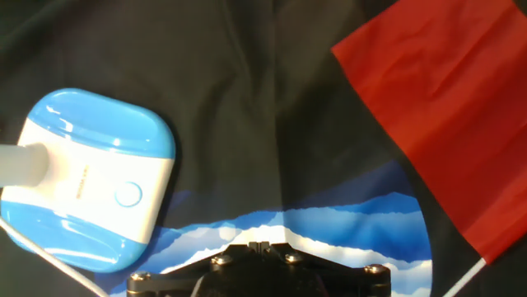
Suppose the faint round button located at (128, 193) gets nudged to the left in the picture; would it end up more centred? No.
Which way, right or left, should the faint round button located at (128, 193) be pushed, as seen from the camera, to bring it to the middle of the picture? Right.
